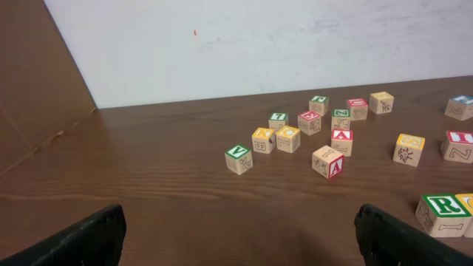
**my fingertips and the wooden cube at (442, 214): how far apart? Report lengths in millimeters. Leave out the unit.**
240

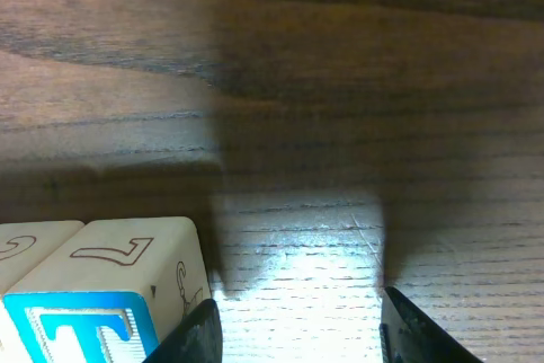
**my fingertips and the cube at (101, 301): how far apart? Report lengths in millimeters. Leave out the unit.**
46

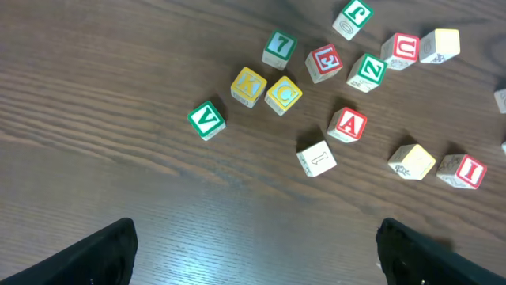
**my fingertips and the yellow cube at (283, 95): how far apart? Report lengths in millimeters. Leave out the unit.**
209

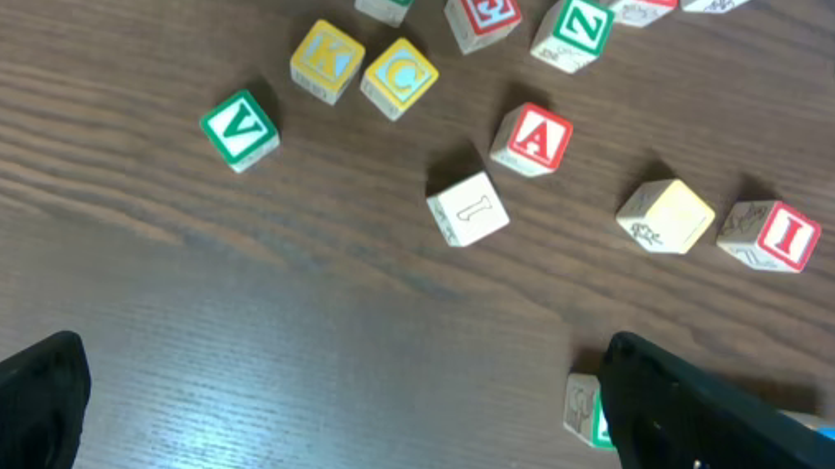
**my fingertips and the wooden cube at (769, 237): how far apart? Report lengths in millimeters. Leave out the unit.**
304

